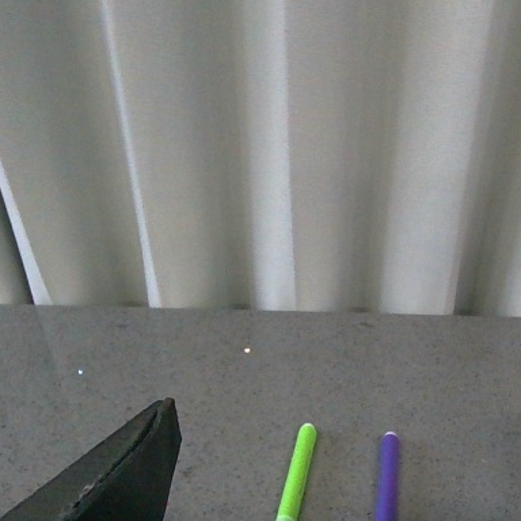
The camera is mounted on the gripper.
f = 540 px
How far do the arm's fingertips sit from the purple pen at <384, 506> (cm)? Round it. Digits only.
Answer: 33
